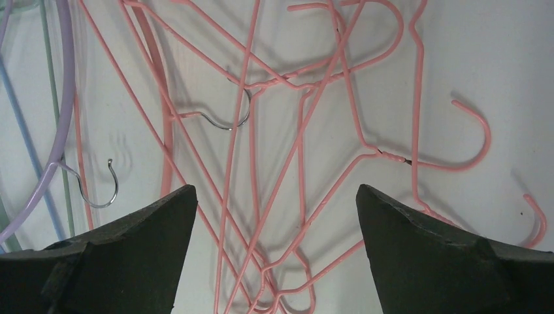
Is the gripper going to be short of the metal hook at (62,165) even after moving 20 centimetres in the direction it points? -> No
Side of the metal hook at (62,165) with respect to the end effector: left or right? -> Left
